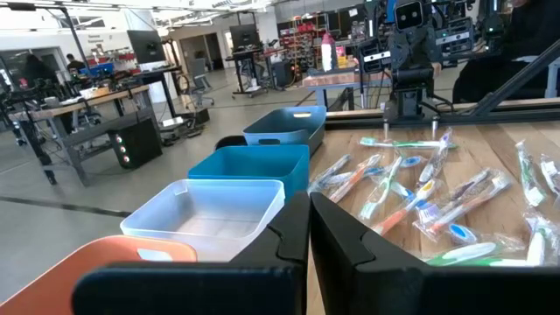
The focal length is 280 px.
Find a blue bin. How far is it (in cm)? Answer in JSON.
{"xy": [254, 162], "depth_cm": 55.7}
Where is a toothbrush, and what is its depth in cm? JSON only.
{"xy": [386, 226], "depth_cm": 36.3}
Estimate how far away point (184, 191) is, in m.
0.449
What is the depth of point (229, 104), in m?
5.387
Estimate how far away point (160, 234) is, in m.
0.326
